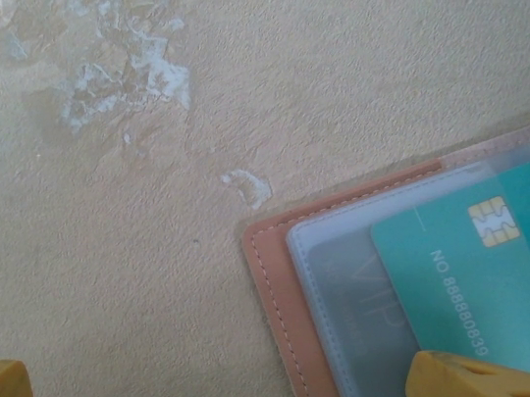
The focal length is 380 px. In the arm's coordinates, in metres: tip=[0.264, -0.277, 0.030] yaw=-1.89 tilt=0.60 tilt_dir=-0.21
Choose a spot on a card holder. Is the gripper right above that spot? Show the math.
Card holder: pixel (319, 396)
Going straight down, the gripper lands at: (219, 361)
Offset right in the image ≈ 0.028 m
Offset up in the image ≈ -0.009 m
Image right, in the arm's axes = (cos(yaw), sin(yaw)) = (cos(-1.89), sin(-1.89)) = (-0.314, -0.949)
Image up, in the arm's axes = (-sin(yaw), cos(yaw)) = (0.949, -0.314)
Move = offset right × image right + offset up × image up = 0.028 × (-0.314, -0.949) + (-0.009) × (0.949, -0.314) = (-0.017, -0.024) m
Target = tip + move = (0.264, -0.277) + (-0.017, -0.024) = (0.247, -0.301) m
Length of the move = √((-0.017)² + (-0.024)²) = 0.029 m
Lined up (within 0.02 m)? 0.029 ≥ 0.02, so no
